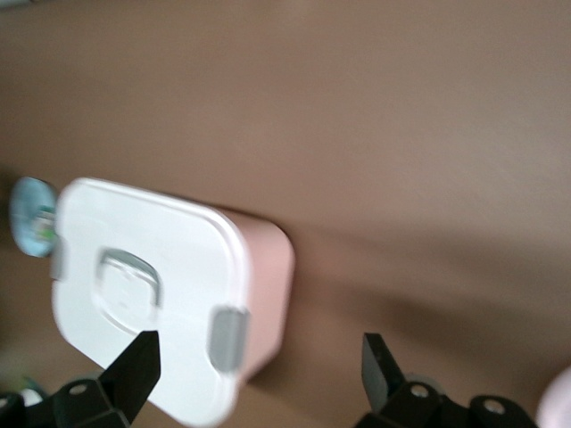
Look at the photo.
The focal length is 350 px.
the box at pixel (152, 286) depth along approach from the jaw tips - 8.6 in
the box at pixel (152, 286) left/right of gripper - left
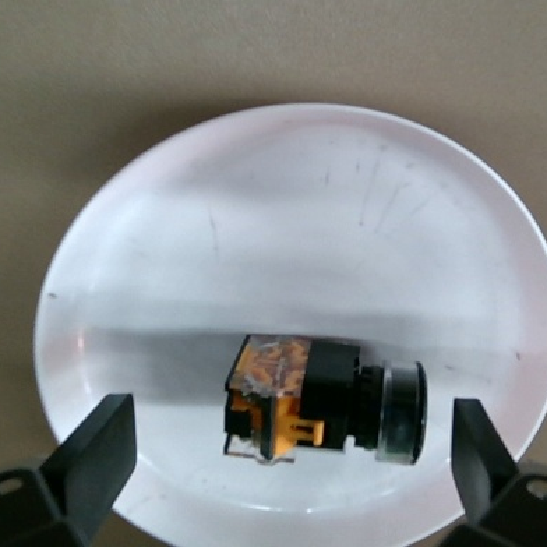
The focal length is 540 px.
the pink plate at pixel (303, 198) depth along approach from the jaw tips - 1.3 in
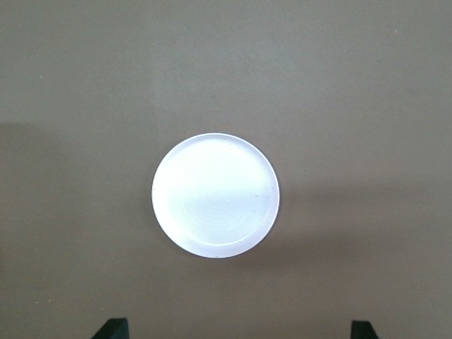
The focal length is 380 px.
the empty pink plate at pixel (217, 195) depth along approach from the jaw tips - 15.9 in
